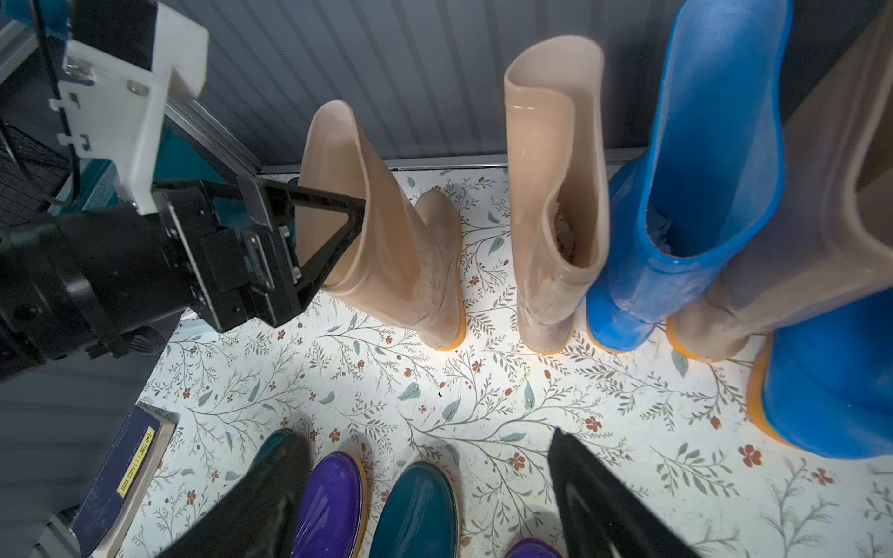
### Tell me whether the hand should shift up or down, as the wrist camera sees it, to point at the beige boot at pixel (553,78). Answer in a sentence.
The answer is up.

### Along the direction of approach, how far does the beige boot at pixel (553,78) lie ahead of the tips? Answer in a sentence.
I'd say 16.5cm.

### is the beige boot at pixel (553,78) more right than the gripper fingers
yes

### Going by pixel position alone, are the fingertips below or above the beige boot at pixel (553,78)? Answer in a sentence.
In the picture, the fingertips are below the beige boot at pixel (553,78).

